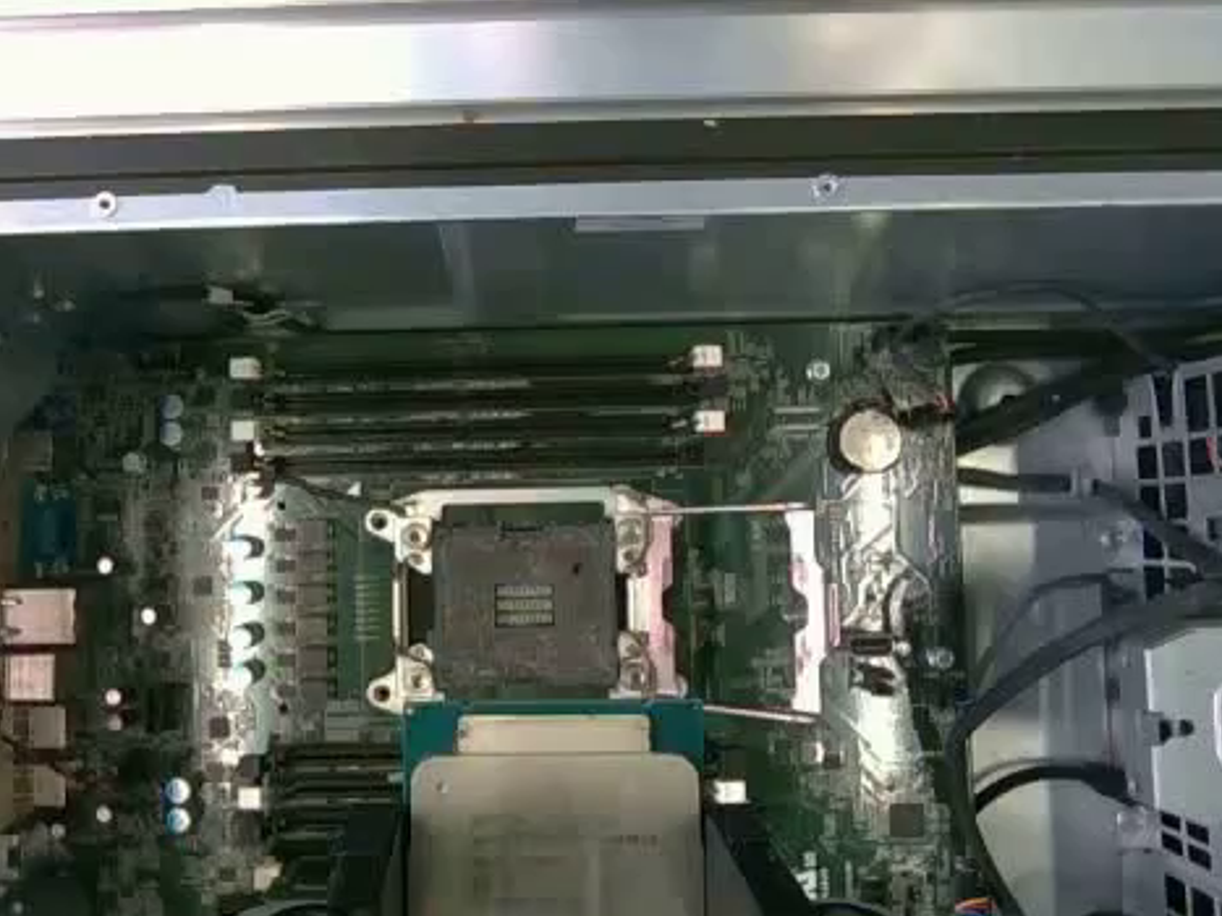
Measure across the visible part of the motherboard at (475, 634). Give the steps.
Real size ≈ 30.0 cm
Edge pixels: (1, 640), (956, 628)
Apparent size = √((956 - 1)² + (640 - 628)²) = 955 px
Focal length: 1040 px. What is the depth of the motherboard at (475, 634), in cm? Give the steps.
Distance from the camera = focal length · real size / apparent size = 1040 · 30.0 / 955 = 32.7 cm
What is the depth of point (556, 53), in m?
0.375
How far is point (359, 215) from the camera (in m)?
0.198
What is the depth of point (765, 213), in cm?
19.9
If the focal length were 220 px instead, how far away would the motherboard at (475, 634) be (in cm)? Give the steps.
Distance from the camera = focal length · real size / apparent size = 220 · 30.0 / 955 = 6.9 cm
